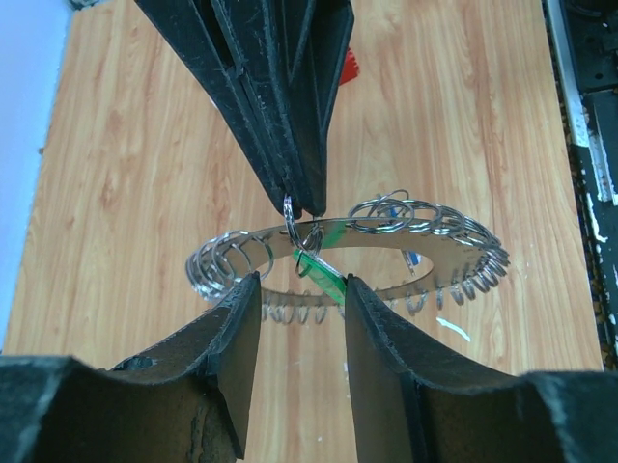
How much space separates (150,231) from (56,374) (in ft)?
1.752

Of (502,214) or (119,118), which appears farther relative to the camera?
(119,118)

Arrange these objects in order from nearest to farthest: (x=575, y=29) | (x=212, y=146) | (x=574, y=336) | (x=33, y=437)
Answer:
(x=33, y=437), (x=574, y=336), (x=575, y=29), (x=212, y=146)

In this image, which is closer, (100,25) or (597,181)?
(597,181)

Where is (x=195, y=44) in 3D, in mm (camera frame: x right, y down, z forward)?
(-30, -50, 111)

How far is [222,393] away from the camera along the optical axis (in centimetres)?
7.3

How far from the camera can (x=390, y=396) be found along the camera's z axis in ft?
0.229

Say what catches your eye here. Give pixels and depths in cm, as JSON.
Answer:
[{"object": "green key", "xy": [326, 278], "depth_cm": 15.1}, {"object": "wooden table", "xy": [131, 174], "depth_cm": 57.3}]

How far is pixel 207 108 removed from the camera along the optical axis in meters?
0.555

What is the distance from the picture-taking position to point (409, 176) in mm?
429

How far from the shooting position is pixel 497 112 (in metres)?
0.414

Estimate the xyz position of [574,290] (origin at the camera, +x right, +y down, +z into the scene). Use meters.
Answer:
(0.223, 0.050, 0.349)

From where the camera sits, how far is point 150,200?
1.798ft

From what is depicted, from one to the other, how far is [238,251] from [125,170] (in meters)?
0.491

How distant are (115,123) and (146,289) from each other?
0.878 ft

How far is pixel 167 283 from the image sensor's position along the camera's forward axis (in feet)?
1.644

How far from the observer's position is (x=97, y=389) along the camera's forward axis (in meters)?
0.036

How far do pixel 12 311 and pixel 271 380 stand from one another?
42.2 centimetres
